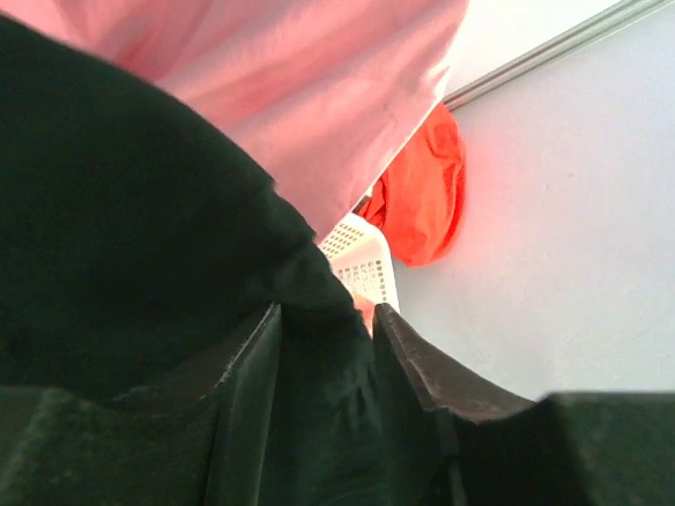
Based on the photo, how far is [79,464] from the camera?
3.8 cm

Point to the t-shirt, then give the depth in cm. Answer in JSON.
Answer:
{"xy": [134, 242], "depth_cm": 14.3}

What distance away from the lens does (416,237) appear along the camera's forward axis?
82.8cm

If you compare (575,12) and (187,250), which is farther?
(575,12)

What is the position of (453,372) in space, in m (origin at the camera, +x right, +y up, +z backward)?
(0.023, -0.024, -0.090)

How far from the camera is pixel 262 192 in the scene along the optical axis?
144 mm

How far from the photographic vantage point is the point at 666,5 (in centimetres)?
75.7

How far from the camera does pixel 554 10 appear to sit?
0.789 metres

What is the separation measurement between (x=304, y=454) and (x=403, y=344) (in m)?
0.067

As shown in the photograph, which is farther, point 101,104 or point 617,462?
point 101,104

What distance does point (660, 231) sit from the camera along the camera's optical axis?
0.682m

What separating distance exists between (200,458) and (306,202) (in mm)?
314

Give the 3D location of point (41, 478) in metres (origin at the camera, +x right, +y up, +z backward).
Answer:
(-0.023, -0.017, -0.033)

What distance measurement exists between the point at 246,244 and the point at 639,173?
782 mm

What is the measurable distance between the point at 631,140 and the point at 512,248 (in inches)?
10.15

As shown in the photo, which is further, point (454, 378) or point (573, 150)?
point (573, 150)

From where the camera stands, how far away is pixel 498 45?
84.9 cm

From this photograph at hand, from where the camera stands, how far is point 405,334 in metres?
0.114
